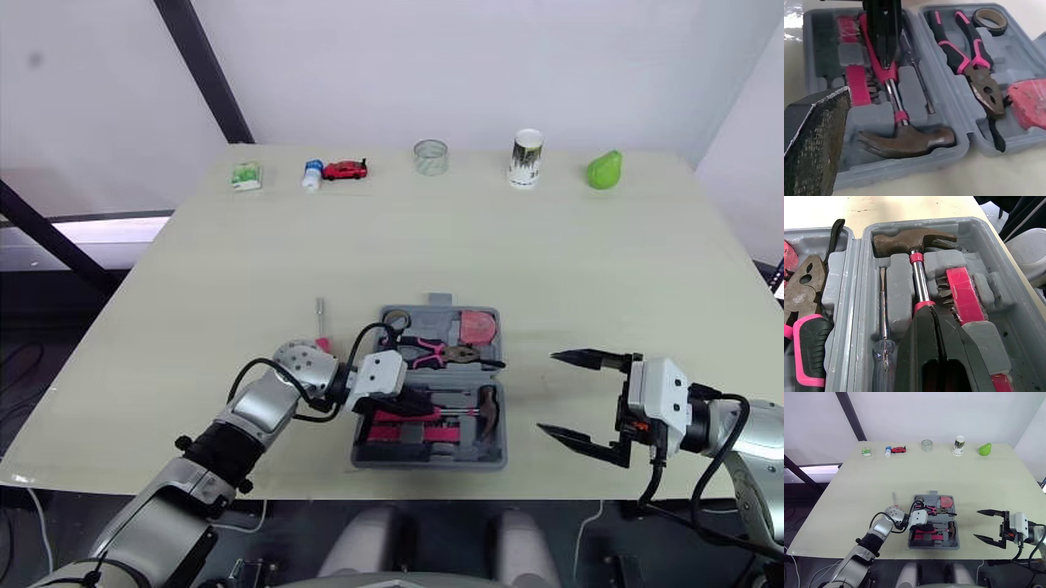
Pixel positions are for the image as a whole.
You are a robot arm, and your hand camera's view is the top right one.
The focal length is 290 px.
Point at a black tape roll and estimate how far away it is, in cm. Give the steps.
Location: (988, 18)
Edge pixels: (974, 11), (1006, 29)
Apparent size = √((1006 - 974)² + (29 - 11)²) = 37 px
True size ≈ 4.4 cm
Distance = focal length × true size / apparent size = 290 × 4.4 / 37 = 34.5 cm
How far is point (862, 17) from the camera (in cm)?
31.6
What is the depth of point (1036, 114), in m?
0.257
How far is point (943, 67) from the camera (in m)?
0.281
